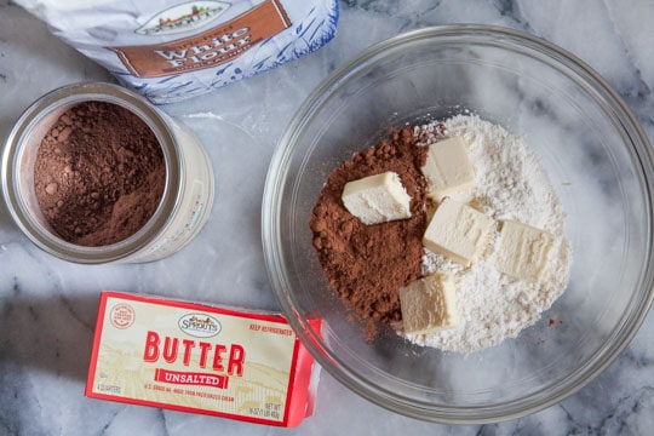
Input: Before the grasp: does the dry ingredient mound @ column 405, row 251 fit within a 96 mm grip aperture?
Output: no
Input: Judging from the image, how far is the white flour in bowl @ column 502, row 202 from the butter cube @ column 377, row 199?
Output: approximately 72 mm
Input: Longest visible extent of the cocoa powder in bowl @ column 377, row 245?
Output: approximately 115 mm
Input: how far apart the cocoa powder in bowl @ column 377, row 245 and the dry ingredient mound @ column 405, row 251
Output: approximately 16 mm
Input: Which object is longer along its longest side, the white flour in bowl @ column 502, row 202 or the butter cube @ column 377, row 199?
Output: the white flour in bowl
